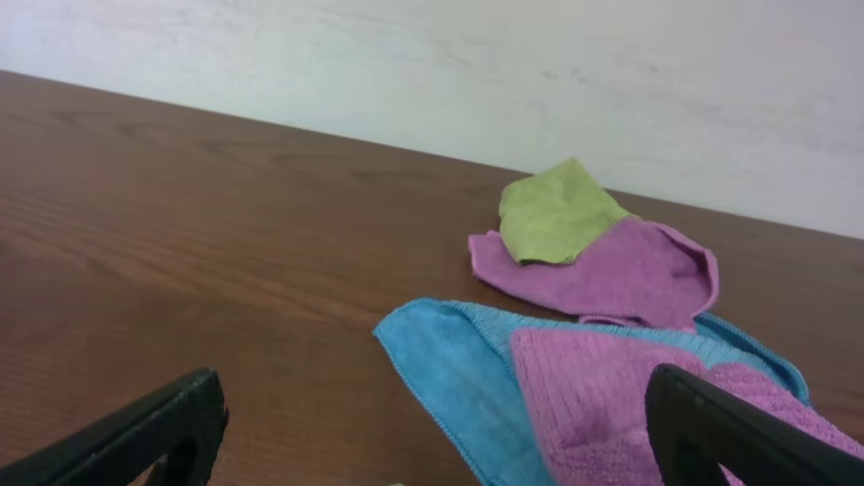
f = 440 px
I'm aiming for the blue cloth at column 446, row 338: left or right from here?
right

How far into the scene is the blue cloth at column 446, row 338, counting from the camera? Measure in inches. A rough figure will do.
13 inches

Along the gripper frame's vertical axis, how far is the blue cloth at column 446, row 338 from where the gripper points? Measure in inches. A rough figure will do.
down 5 inches

